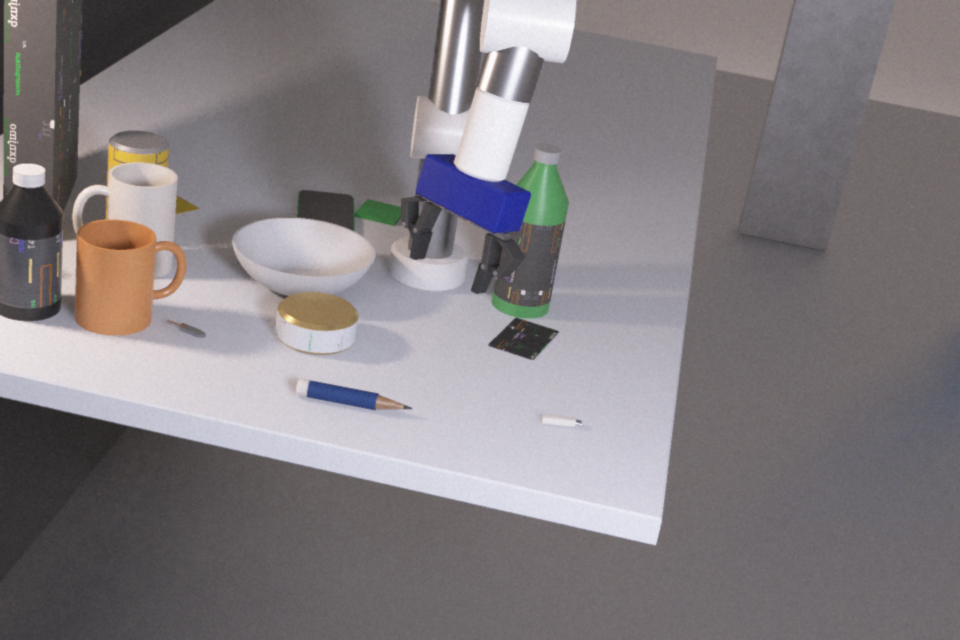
i need the depth for the plug near 560,420
[a] 1.45 m [b] 3.98 m [c] 2.40 m [d] 0.87 m
a
Which object has the greater depth, the marker near 346,395 or the bowl near 302,255?
[a] the marker [b] the bowl
b
Give the 3D distance separating the mug near 119,276 and the marker near 346,395.
[a] 0.07 m [b] 0.26 m [c] 0.13 m [d] 0.04 m
b
Point 326,578 vs point 7,89: is the first one farther from the camera?
[a] Yes [b] No
a
Tell me the distance between the plug near 560,420 and the bowl near 302,255.
[a] 0.42 m [b] 0.21 m
a
